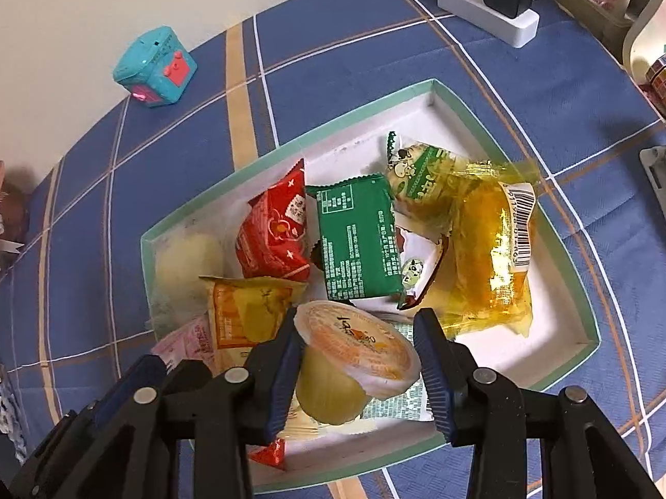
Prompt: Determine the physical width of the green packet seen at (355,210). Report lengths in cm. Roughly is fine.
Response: Something like 4 cm.

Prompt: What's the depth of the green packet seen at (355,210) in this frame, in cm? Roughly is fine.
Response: Roughly 18 cm from the viewpoint.

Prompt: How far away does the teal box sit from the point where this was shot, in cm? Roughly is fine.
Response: That's 28 cm.

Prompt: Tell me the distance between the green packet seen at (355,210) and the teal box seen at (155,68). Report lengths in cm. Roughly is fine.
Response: Straight line: 31 cm.

